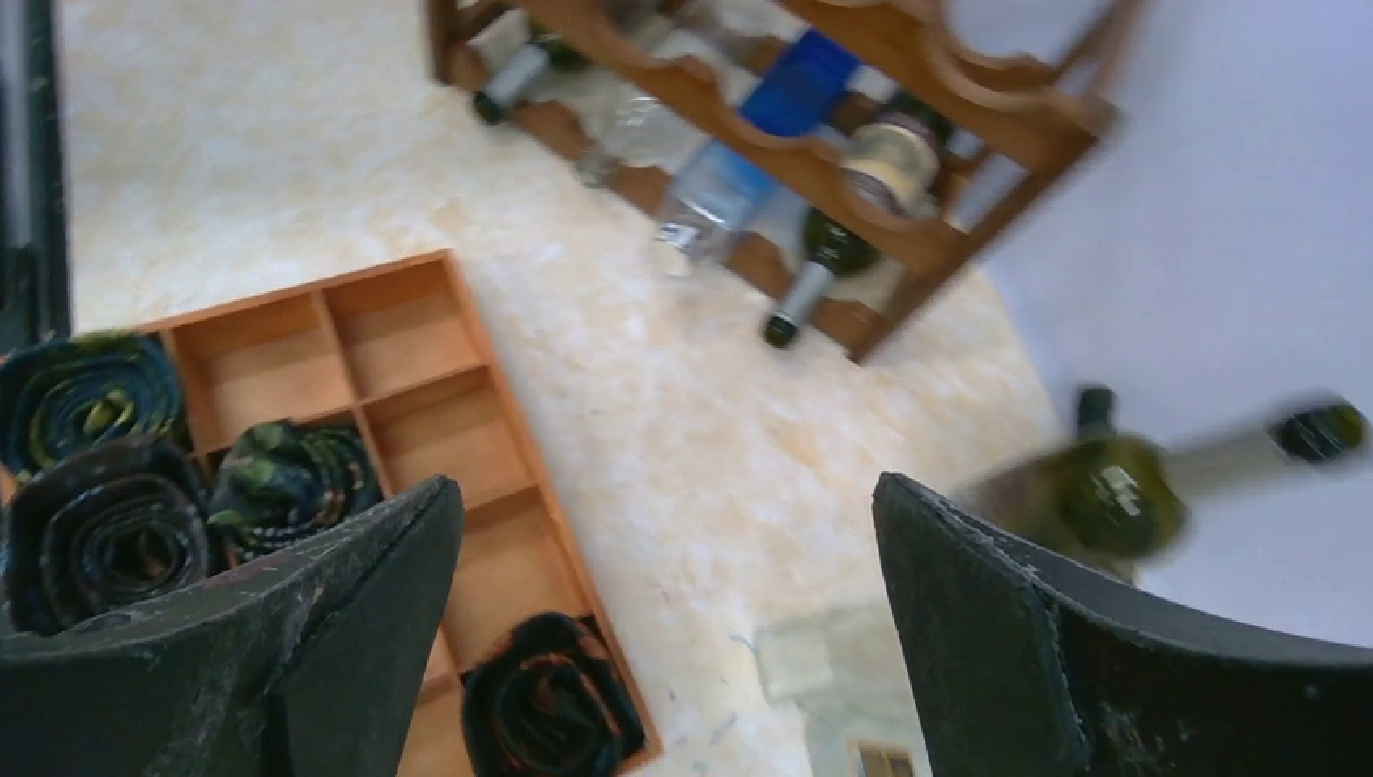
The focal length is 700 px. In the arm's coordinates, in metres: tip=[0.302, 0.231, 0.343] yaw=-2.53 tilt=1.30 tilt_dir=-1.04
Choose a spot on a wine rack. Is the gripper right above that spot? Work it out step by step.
Wine rack: pixel (1037, 122)
Going straight down, the gripper lands at: (549, 620)
Error right in the picture: about 0.210 m
Error up in the picture: about 0.228 m
Picture right, in the arm's axes = (cos(yaw), sin(yaw)) = (cos(-2.53), sin(-2.53)) = (-0.819, -0.574)
Picture up, in the arm's axes = (-sin(yaw), cos(yaw)) = (0.574, -0.819)
Move = error right * picture right + error up * picture up = 0.210 * (-0.819, -0.574) + 0.228 * (0.574, -0.819) = (-0.041, -0.307) m
Target = tip + move = (0.302, 0.231) + (-0.041, -0.307) = (0.261, -0.076) m
Length of the move = sqrt((-0.041)^2 + (-0.307)^2) = 0.310 m
Lined up (within 0.02 m)? 0.310 >= 0.02, so no
